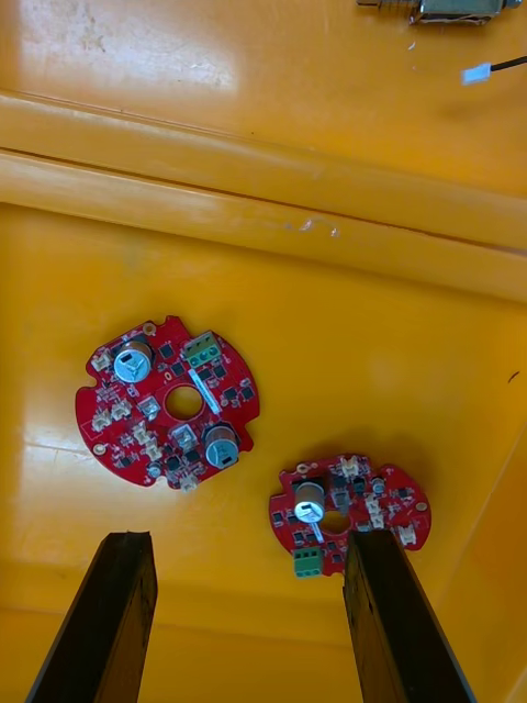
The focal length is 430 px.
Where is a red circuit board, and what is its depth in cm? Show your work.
Position in the image: (131, 443)
Edges: (91, 451), (241, 359)
Apparent size = sqrt((241 - 91)^2 + (451 - 359)^2) = 176 px
Physical size ≈ 9.1 cm
Depth = focal length * physical size / apparent size = 430 * 9.1 / 176 = 22.2 cm
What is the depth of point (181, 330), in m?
0.211
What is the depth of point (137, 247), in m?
0.202
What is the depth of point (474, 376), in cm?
22.8
